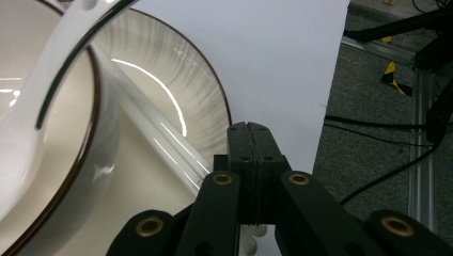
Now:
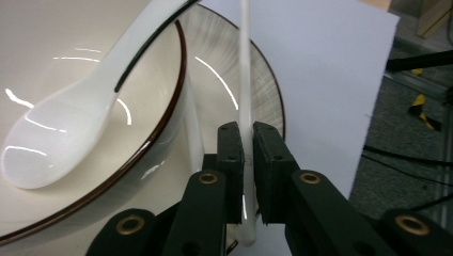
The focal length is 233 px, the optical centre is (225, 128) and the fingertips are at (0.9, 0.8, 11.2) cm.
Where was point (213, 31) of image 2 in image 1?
[155, 37]
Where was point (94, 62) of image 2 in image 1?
[15, 92]
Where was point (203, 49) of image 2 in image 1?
[148, 57]
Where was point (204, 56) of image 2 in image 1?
[150, 64]
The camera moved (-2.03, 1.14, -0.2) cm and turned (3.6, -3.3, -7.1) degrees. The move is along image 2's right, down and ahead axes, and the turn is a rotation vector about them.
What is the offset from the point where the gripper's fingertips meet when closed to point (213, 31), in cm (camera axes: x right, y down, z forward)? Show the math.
Same point in image 1: (155, 37)
Lens distortion: small
Corrected for the turn = (155, 37) rotated by (-3.6, 3.3, 7.1) degrees = (181, 48)
Parallax in x = 181 - 213 = -32 px
Pixels from centre = 181 - 225 = -44 px
Depth = (focal length * move right - pixels from centre * move ahead) / parallax = (233 * (-2.03) - (-44) * (-0.2)) / (-32) = (-472.99 - 8.8) / (-32) = -481.79 / (-32) = 15.1 cm
Right of the camera = (x - centre x) * depth / focal length = (213 - 225) * 15.1 / 233 = -0.8 cm
Down from the camera = (y - centre y) * depth / focal length = (31 - 128) * 15.1 / 233 = -6.3 cm
Offset = (right, down, depth) - fingertips = (-0.8, -6.3, 15.1) - (0.9, 0.8, 11.2) = (-1.7, -7.1, 3.9) cm
Between the fingers? no
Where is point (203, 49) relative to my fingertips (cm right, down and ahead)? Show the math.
Same point in image 1: (148, 57)
Lens distortion: small
Corrected for the turn = (148, 57) rotated by (-3.6, 3.3, 7.1) degrees = (172, 66)
Parallax in x = 172 - 203 = -31 px
Pixels from centre = 172 - 225 = -53 px
Depth = (focal length * move right - pixels from centre * move ahead) / parallax = (233 * (-2.03) - (-53) * (-0.2)) / (-31) = (-472.99 - 10.6) / (-31) = -483.59 / (-31) = 15.6 cm
Right of the camera = (x - centre x) * depth / focal length = (203 - 225) * 15.6 / 233 = -1.5 cm
Down from the camera = (y - centre y) * depth / focal length = (49 - 128) * 15.6 / 233 = -5.3 cm
Offset = (right, down, depth) - fingertips = (-1.5, -5.3, 15.6) - (0.9, 0.8, 11.2) = (-2.4, -6.1, 4.4) cm
Between the fingers? no
